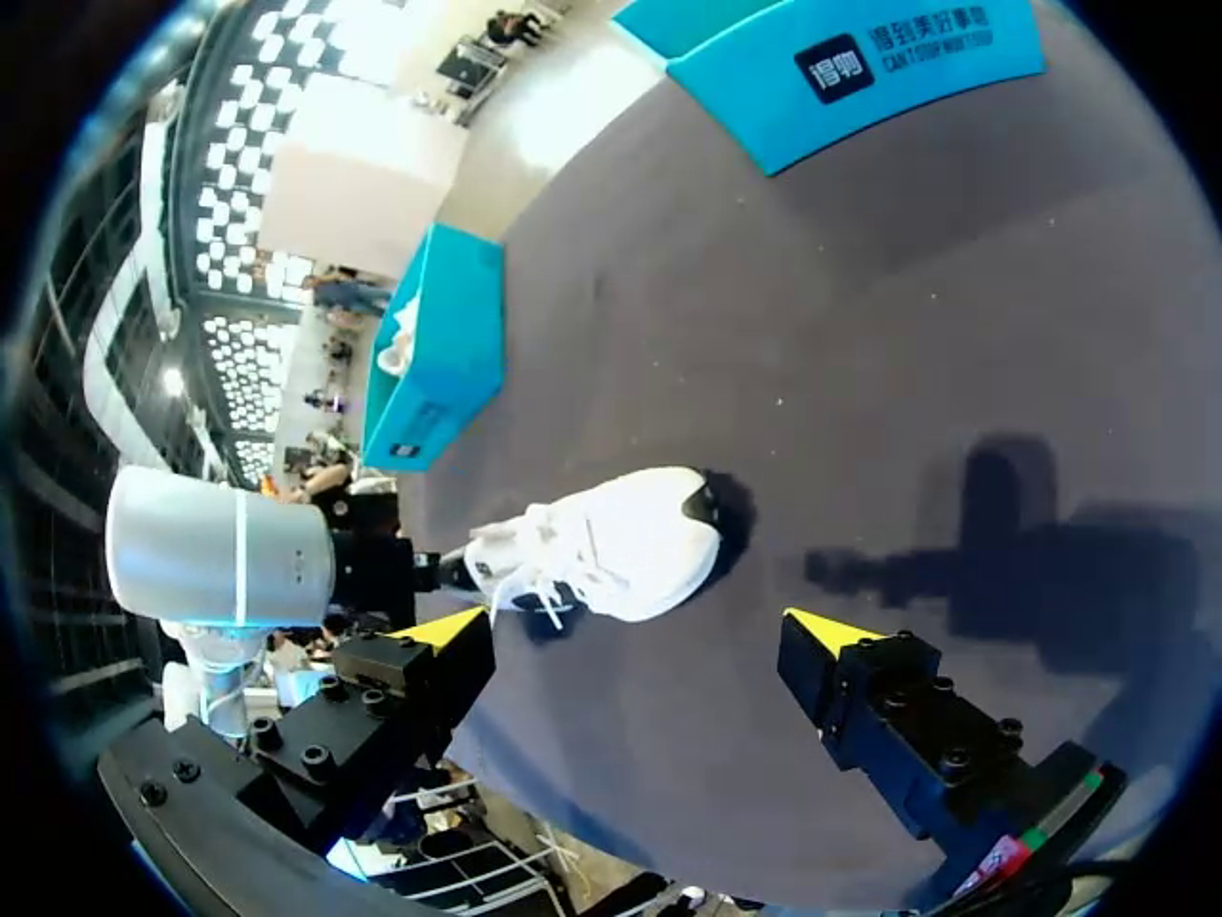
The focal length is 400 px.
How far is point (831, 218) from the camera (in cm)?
23.3
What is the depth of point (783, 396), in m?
0.260
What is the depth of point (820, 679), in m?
0.079
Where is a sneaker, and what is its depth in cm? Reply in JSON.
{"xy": [611, 545], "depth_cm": 26.1}
